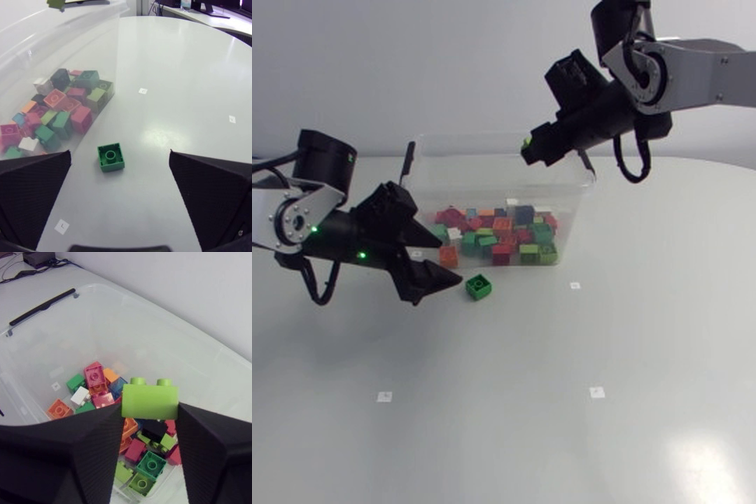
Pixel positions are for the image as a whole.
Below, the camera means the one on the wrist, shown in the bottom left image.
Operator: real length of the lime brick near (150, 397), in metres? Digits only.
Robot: 0.032
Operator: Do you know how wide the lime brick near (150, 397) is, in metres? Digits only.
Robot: 0.020
